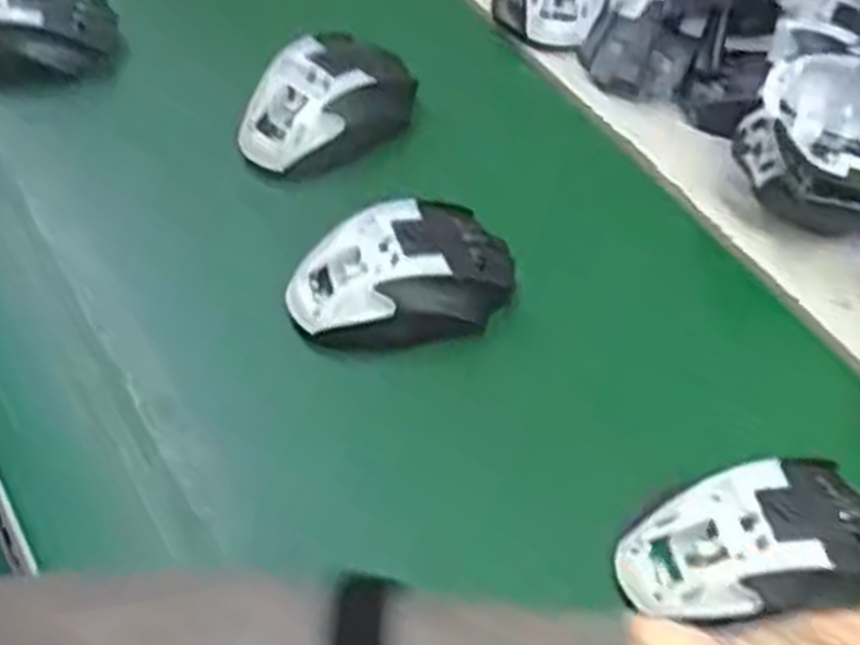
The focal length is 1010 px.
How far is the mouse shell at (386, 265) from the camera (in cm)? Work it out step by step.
Endpoints: (284, 299), (512, 255)
True size ≈ 12.1 cm
Size in pixels = √((512 - 284)² + (299 - 255)²) = 232 px
Distance from the camera = focal length × true size / size in pixels = 1010 × 12.1 / 232 = 52.7 cm
